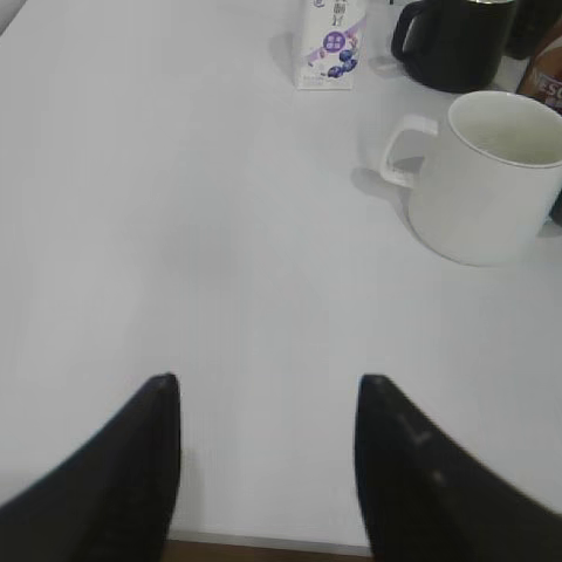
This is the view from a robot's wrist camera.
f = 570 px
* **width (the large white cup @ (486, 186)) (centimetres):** 11.5
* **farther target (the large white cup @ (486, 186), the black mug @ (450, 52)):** black mug
